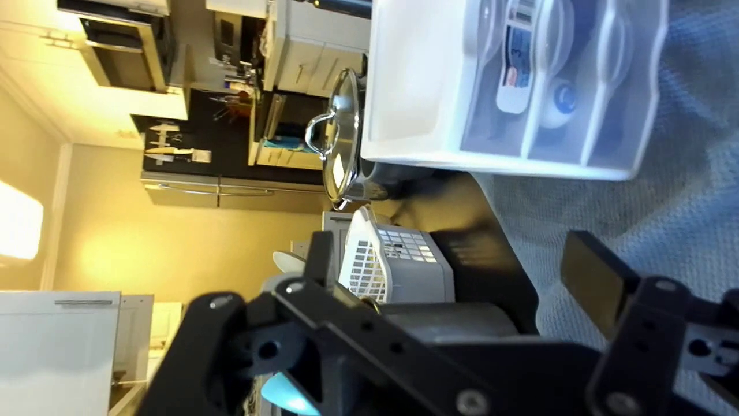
The straight-line distance between the point at (489,179) and the drawer @ (488,127) is 8.4 inches.
Weighing the point at (489,179) against the drawer @ (488,127) for camera distance, the nearer is the drawer @ (488,127).
The distance from the camera to the point at (411,260) exceeds that to the point at (567,330) by 7.9 inches.
Of the point at (262,249) and the point at (93,345), the shallower in depth is the point at (93,345).
Looking through the camera, the point at (89,252) is about 124.9 inches away.
